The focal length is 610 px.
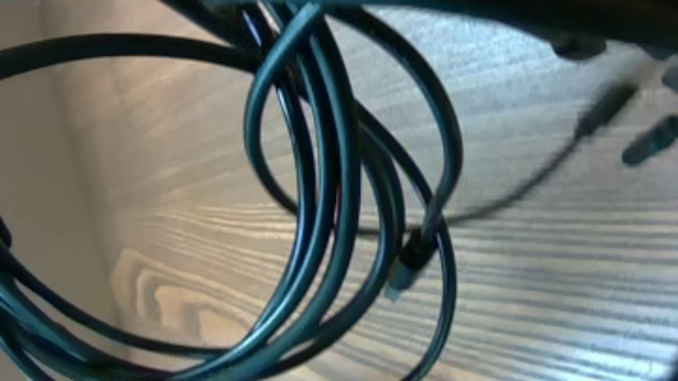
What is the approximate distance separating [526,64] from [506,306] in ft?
0.395

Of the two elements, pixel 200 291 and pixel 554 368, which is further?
pixel 200 291

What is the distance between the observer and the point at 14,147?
0.864 metres

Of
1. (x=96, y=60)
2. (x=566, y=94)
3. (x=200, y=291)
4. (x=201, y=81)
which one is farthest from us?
(x=96, y=60)

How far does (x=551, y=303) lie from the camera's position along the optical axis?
0.933 ft

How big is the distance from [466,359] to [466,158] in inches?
4.55

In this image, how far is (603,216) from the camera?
254 mm

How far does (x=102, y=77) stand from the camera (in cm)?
73.6

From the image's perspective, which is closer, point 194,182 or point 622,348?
point 622,348

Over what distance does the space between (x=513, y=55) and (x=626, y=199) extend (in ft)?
0.263

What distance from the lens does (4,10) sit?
87.0 centimetres

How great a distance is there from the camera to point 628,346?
256mm

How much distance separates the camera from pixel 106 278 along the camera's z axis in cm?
92.6

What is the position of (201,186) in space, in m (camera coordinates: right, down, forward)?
(-0.128, -0.003, 0.574)

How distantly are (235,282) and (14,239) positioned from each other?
0.465 meters

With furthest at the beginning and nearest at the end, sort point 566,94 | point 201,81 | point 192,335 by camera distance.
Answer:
point 192,335, point 201,81, point 566,94

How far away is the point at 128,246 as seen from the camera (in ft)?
2.648

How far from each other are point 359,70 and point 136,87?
37.5 centimetres

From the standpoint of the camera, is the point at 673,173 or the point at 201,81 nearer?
the point at 673,173

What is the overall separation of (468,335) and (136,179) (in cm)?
50.2

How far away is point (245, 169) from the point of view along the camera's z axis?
0.498 meters

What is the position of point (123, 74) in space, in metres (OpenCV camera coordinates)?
(-0.237, -0.127, 0.679)

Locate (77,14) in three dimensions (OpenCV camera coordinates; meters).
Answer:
(-0.319, -0.215, 0.758)
